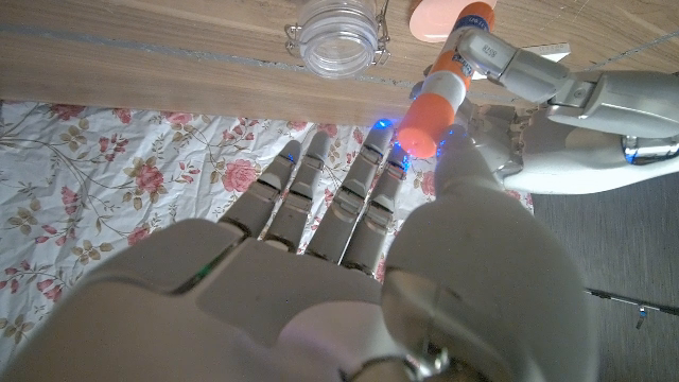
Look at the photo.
the orange cap at (x=434, y=109) z-depth: 140mm
depth reading for the spot at (x=145, y=83): 424mm
the spot at (x=332, y=69) vs the spot at (x=555, y=201) closest: the spot at (x=332, y=69)
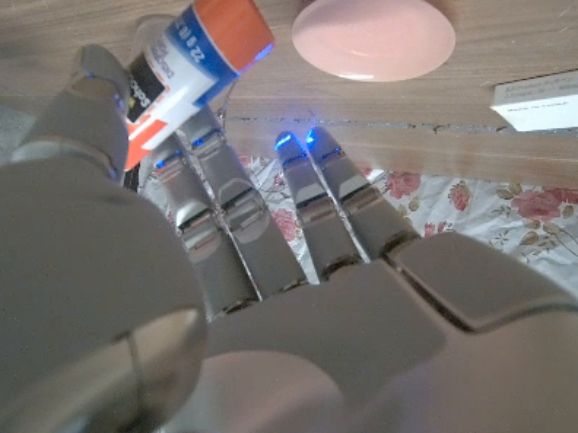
the pink jar lid at (x=374, y=31) z-depth: 194mm
depth reading for the spot at (x=289, y=264): 109mm
the spot at (x=316, y=28) vs the spot at (x=577, y=121) closest: the spot at (x=316, y=28)
